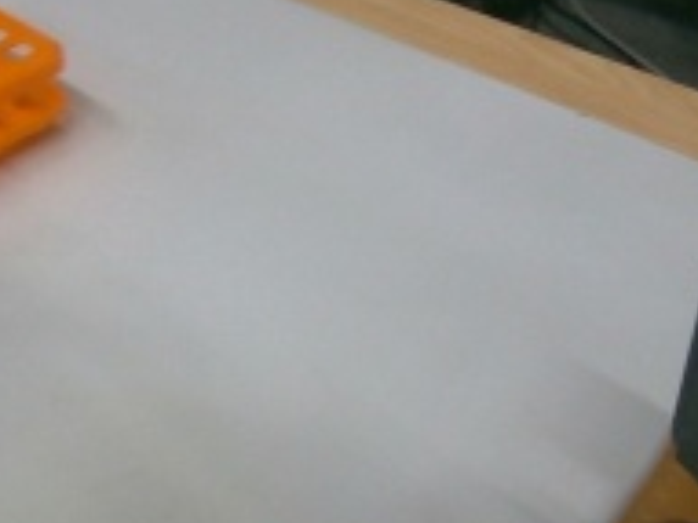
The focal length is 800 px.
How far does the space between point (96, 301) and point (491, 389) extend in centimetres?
15.9

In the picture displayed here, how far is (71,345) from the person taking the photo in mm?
301

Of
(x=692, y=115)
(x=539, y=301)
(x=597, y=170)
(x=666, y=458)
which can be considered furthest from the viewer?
(x=692, y=115)

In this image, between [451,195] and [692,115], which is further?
[692,115]

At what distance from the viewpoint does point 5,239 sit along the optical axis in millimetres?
340

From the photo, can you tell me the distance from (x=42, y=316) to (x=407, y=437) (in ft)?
0.497

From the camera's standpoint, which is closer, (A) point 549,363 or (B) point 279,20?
(A) point 549,363

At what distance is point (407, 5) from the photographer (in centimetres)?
55.5

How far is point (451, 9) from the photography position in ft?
1.823

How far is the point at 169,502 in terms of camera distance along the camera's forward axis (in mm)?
258

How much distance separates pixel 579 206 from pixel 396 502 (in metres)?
0.179

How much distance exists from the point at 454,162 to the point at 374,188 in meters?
0.046

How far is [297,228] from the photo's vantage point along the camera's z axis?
359 millimetres

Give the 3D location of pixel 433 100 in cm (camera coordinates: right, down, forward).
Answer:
(4.3, -8.7, 43.8)

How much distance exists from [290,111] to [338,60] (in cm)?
5.8

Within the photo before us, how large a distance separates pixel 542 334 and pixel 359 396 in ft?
0.259

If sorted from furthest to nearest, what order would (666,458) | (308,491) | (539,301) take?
(539,301) → (308,491) → (666,458)

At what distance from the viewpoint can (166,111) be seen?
1.374ft

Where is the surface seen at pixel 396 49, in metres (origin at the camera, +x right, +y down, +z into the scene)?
(0.026, -0.125, 0.475)

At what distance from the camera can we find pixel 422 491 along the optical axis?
270 millimetres

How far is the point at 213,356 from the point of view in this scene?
0.303 metres

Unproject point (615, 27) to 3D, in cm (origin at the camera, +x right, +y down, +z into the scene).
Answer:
(56.5, -50.5, 180.9)
